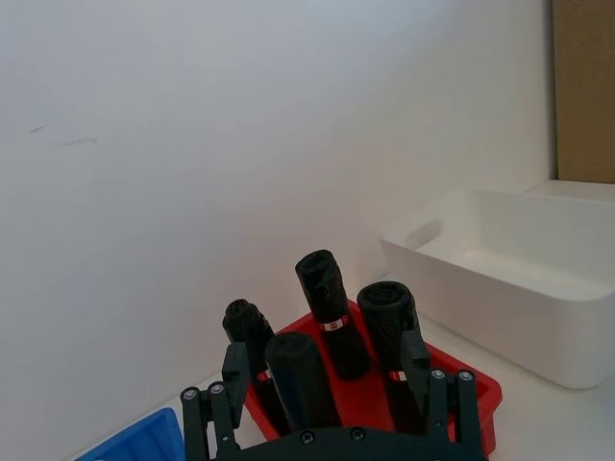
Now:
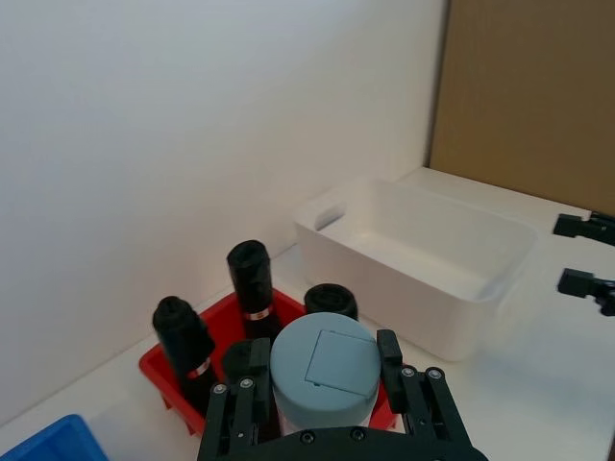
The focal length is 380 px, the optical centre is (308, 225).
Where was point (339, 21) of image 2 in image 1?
[413, 41]
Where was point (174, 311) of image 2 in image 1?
[239, 310]
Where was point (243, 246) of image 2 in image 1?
[313, 255]
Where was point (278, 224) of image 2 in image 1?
[372, 247]
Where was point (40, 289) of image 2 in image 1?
[154, 302]
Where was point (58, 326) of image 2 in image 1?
[169, 336]
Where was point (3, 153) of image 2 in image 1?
[124, 189]
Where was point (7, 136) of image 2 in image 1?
[126, 176]
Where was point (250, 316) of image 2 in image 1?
[324, 326]
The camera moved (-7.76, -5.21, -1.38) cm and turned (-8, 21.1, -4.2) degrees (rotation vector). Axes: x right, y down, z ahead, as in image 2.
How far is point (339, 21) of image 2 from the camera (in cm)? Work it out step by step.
Match in image 1: (413, 41)
Lens distortion: small
Corrected for the turn = (413, 41) rotated by (8, -21.1, 4.2) degrees = (288, -17)
Shift in x = 288 - 339 = -51 px
Pixels from centre = 288 - 308 = -20 px
Depth = (focal length * move right - pixels from centre * move ahead) / shift = (380 * (-7.76) - (-20) * (-1.38)) / (-51) = (-2948.8 - 27.6) / (-51) = -2976.4 / (-51) = 58.4 cm
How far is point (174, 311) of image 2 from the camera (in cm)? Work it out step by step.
Match in image 1: (239, 310)
Lens distortion: small
Corrected for the turn = (239, 310) rotated by (8, -21.1, 4.2) degrees = (74, 252)
Shift in x = 74 - 174 = -100 px
Pixels from centre = 74 - 308 = -234 px
Depth = (focal length * move right - pixels from centre * move ahead) / shift = (380 * (-7.76) - (-234) * (-1.38)) / (-100) = (-2948.8 - 322.92) / (-100) = -3271.72 / (-100) = 32.7 cm
